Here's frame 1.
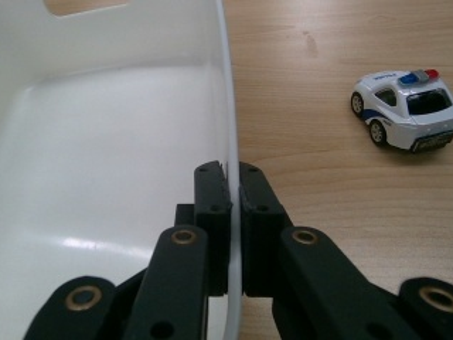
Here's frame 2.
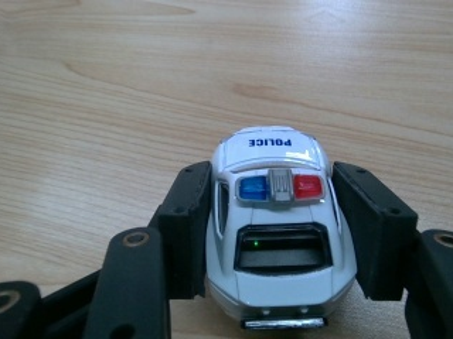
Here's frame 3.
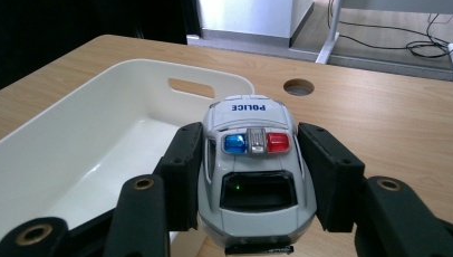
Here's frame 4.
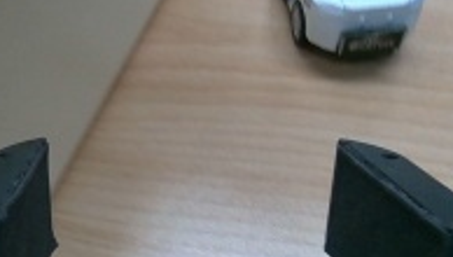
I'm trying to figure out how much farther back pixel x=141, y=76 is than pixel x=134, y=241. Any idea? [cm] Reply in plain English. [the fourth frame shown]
My estimate is 3.9 cm.

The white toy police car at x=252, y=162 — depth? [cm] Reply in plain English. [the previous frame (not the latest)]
Approximately 8.4 cm.

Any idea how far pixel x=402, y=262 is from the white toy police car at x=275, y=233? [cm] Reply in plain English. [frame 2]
~3.0 cm

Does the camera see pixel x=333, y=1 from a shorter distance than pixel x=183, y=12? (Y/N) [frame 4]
Y

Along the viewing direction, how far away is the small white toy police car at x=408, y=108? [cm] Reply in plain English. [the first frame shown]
Looks like 18.1 cm.

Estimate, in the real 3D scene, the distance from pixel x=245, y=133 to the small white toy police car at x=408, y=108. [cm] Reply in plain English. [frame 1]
9.7 cm or so.

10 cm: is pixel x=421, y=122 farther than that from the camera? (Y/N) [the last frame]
Y

